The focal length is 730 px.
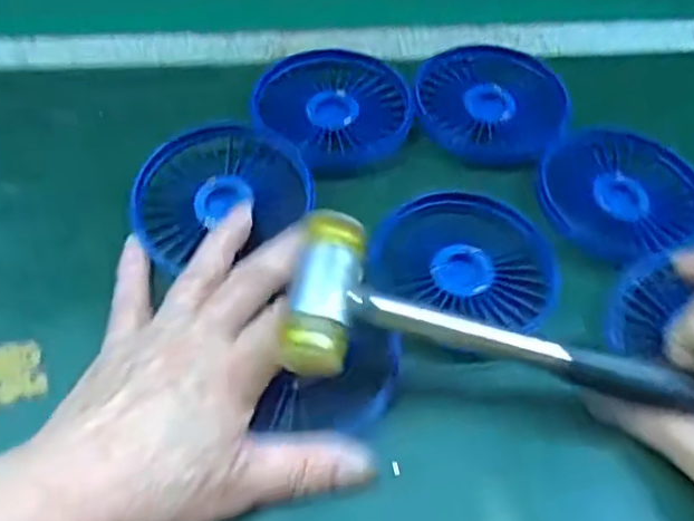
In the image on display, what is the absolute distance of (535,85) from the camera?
1.359ft

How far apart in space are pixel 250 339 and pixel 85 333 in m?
0.085

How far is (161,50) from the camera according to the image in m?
0.438

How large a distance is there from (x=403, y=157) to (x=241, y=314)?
0.138 meters

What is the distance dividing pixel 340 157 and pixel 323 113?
34 mm

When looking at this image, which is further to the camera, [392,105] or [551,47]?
[551,47]

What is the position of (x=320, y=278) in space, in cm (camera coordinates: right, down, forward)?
(-1.0, 0.7, 26.8)

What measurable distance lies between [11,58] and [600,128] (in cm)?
34.0

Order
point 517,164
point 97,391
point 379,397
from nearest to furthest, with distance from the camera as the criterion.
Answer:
point 97,391, point 379,397, point 517,164

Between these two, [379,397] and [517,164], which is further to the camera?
[517,164]

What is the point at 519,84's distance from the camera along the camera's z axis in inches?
16.35

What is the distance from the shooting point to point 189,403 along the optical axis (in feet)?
0.887

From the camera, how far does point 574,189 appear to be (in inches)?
14.83

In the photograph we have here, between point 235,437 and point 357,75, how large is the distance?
0.749ft

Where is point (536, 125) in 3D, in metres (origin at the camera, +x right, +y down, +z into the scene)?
(0.104, -0.074, 0.400)

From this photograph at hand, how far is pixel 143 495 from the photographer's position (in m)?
0.250

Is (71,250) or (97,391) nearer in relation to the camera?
(97,391)

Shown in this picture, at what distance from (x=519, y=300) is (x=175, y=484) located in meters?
0.176

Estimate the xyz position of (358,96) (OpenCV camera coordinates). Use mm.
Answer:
(7, -92, 408)

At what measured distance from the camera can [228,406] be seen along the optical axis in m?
0.276

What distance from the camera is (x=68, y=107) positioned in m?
0.405

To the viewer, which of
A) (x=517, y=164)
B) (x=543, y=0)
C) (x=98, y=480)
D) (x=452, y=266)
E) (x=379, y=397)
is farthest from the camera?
(x=543, y=0)

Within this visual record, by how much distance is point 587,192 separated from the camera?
37.6 centimetres
